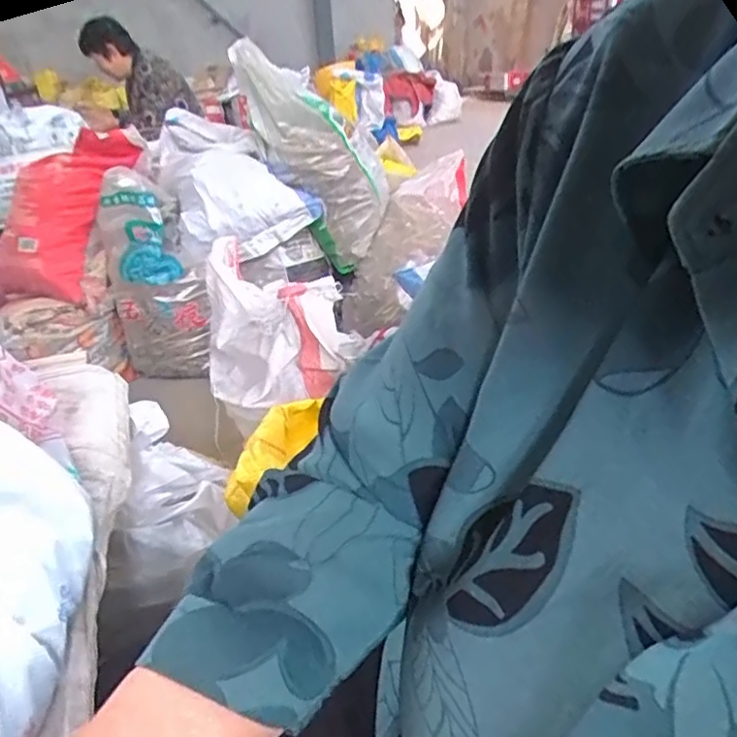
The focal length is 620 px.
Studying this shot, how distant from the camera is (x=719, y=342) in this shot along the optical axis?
16.5 cm

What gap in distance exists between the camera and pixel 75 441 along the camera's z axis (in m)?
0.64

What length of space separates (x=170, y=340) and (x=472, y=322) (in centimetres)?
149.2

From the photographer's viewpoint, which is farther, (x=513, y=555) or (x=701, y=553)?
(x=513, y=555)

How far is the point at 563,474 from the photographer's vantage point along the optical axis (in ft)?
0.74

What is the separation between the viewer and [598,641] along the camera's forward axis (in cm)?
20.2

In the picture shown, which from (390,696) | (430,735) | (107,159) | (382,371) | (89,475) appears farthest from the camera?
(107,159)

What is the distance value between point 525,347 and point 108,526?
1.495 feet

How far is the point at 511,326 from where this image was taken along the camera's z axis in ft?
0.79

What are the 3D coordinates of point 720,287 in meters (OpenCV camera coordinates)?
(0.093, -0.021, 0.164)

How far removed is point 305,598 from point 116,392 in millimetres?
529

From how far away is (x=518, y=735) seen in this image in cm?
22.2

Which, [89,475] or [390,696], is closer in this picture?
[390,696]

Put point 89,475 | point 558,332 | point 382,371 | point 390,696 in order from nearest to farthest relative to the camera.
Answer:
1. point 558,332
2. point 382,371
3. point 390,696
4. point 89,475

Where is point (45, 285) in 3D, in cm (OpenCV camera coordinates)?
(-86.4, -22.2, 165.1)

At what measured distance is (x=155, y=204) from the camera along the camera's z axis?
159.9 cm

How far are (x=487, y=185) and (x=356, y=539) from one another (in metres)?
0.18

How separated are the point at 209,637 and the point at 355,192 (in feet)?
5.15

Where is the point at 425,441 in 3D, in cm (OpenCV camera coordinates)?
(2.6, 3.4, 28.8)

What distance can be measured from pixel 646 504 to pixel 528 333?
75 millimetres

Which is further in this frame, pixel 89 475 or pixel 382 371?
pixel 89 475

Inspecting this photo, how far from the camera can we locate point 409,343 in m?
0.30

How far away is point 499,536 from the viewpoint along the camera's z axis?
0.25 meters
